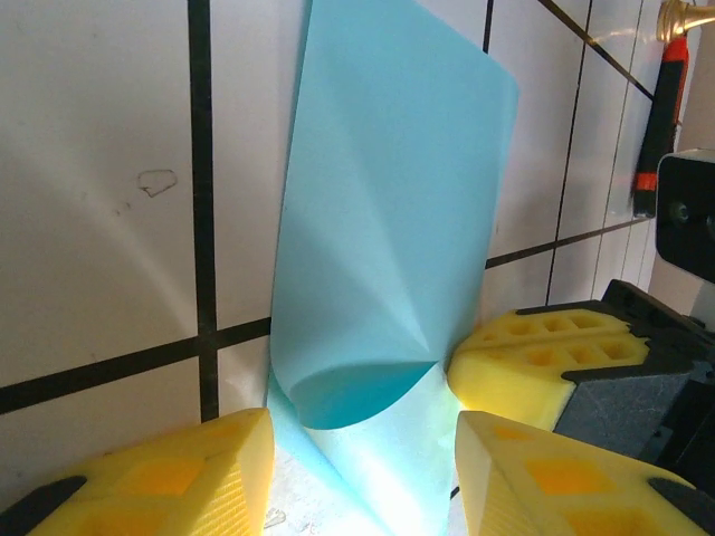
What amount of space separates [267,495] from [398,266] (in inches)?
2.63

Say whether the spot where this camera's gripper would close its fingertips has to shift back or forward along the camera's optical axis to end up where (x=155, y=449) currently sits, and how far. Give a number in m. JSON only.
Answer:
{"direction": "back", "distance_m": 0.021}

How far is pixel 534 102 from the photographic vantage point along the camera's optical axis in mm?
178

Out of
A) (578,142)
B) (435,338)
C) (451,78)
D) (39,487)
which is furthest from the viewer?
(578,142)

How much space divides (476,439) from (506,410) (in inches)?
2.82

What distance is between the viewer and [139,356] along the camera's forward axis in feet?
0.243

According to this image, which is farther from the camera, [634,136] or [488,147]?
[634,136]

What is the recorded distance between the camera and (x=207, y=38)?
0.239ft

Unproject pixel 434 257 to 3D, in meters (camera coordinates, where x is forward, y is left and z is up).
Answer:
(0.140, -0.025, 0.004)

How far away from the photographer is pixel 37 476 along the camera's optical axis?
0.066 meters

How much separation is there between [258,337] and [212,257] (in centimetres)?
2.1

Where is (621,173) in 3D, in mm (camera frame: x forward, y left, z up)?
(319, -194, 71)

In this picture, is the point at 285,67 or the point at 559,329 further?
the point at 559,329

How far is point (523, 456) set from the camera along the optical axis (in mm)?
70

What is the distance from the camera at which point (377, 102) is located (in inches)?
4.21

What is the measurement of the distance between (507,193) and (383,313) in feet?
0.272

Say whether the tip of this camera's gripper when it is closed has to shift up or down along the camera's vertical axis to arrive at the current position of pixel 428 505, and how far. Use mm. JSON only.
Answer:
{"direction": "down", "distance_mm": 56}

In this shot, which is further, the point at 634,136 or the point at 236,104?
the point at 634,136

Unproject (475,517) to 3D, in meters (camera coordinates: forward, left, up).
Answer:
(0.081, -0.022, -0.046)

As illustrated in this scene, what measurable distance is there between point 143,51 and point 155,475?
6.5 centimetres

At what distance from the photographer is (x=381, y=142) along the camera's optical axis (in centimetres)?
11.1

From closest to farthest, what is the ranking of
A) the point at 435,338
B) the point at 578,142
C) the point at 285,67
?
the point at 285,67 → the point at 435,338 → the point at 578,142

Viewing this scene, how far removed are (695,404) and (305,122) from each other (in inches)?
5.96

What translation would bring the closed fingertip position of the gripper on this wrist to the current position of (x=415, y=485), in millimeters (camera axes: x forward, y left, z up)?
(63, -20, -42)

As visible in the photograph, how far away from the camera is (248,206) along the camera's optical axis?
8.5cm

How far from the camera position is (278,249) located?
93 mm

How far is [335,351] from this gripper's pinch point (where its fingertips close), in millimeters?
24
